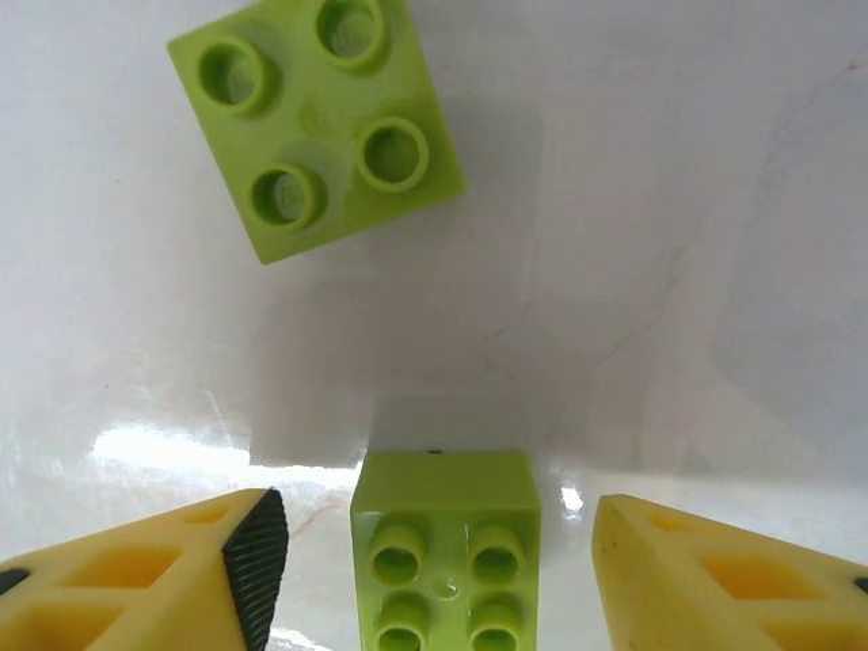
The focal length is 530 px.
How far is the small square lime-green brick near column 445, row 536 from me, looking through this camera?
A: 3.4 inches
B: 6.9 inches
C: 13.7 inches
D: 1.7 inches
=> A
